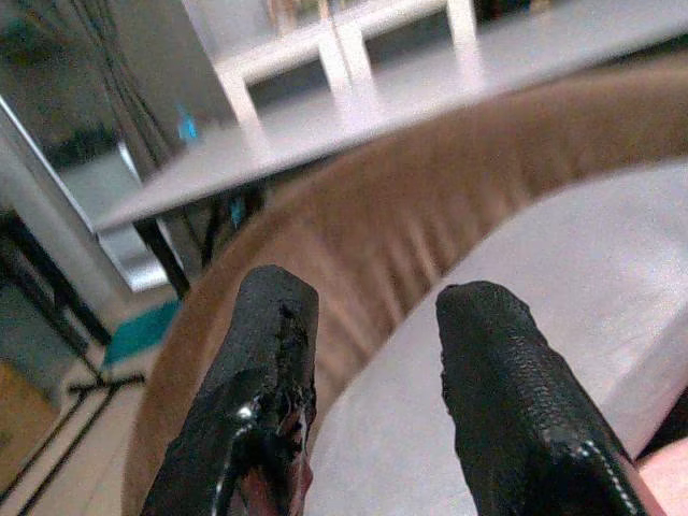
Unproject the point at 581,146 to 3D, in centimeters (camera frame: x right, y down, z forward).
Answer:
(25.4, -11.4, 46.6)

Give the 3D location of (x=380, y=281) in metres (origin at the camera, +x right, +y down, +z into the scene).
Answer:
(0.039, 0.032, 0.491)

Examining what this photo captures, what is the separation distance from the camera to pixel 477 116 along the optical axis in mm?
516

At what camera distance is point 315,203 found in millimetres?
514

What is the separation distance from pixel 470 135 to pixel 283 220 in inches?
9.46

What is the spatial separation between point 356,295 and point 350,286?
0.45 inches

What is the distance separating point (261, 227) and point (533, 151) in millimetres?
321

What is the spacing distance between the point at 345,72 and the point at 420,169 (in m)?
0.804

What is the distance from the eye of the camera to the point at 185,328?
1.444ft

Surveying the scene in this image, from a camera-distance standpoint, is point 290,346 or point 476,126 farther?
point 476,126

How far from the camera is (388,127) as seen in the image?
23.94 inches

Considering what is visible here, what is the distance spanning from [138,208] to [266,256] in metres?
0.390

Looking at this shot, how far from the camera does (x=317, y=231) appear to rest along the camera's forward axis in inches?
19.61

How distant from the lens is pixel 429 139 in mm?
522

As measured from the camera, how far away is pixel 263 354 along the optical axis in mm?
66

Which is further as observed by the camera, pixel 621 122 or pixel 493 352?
pixel 621 122

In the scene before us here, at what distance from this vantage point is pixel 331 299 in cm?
47.9

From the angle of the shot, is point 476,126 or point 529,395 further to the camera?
point 476,126

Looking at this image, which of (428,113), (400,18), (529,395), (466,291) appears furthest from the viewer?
(400,18)

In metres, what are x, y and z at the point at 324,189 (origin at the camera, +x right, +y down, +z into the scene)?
(-0.025, -0.075, 0.522)

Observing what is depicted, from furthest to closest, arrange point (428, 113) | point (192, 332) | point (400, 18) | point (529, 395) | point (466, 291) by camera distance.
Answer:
point (400, 18) > point (428, 113) > point (192, 332) > point (466, 291) > point (529, 395)

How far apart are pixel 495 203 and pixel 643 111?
0.563ft

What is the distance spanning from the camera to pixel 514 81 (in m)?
0.592
